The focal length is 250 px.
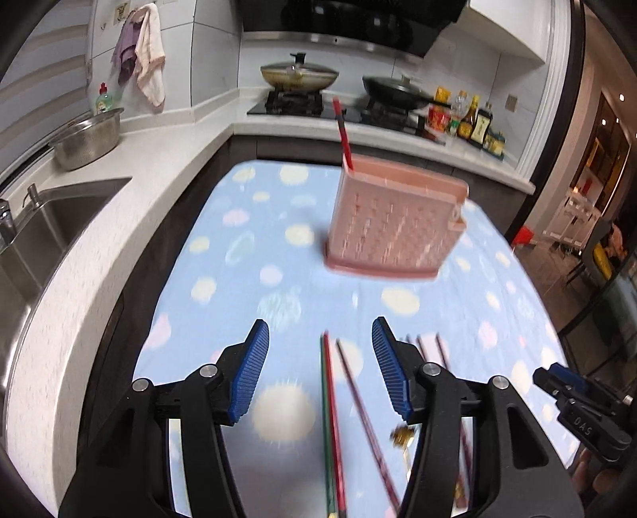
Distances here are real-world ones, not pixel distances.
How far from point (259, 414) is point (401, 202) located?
0.874ft

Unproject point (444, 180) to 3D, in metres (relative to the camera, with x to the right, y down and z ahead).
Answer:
(0.176, -0.110, 0.300)

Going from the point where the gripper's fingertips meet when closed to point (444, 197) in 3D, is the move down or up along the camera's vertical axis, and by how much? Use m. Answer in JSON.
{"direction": "up", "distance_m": 0.105}

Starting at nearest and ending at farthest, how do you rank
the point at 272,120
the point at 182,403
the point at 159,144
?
the point at 182,403 < the point at 159,144 < the point at 272,120

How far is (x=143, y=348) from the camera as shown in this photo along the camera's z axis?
0.212 m

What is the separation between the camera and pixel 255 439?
0.176 m

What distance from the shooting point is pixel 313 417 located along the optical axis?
0.201m

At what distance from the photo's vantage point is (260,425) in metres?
0.187

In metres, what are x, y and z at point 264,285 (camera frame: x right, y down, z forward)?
(-0.069, 0.034, 0.300)

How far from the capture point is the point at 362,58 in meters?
0.916

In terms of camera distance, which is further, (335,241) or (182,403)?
(335,241)

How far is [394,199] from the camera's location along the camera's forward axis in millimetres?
257

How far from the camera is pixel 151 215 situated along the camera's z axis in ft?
0.990

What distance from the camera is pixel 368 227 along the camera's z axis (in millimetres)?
288

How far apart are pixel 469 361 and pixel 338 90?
1.279m

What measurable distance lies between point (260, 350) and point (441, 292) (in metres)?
0.313

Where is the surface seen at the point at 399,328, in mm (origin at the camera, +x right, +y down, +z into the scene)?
(99, 87, 285)

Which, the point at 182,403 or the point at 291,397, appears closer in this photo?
the point at 182,403

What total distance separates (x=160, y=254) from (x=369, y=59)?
1.257m

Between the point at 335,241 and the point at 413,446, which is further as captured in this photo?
the point at 335,241

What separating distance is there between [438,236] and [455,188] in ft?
0.268

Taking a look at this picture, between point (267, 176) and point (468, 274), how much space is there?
0.440 metres

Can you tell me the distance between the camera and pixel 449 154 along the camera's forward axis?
72.7 cm

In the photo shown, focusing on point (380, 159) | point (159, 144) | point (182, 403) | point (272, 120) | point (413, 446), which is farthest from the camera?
point (380, 159)

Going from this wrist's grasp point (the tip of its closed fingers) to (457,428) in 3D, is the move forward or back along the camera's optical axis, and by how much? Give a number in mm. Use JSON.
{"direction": "back", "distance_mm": 83}

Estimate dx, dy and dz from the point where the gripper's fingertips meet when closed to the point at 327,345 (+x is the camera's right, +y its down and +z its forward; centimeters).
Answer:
(0.9, 6.0, 12.8)

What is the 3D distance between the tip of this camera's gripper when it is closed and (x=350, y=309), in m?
0.173
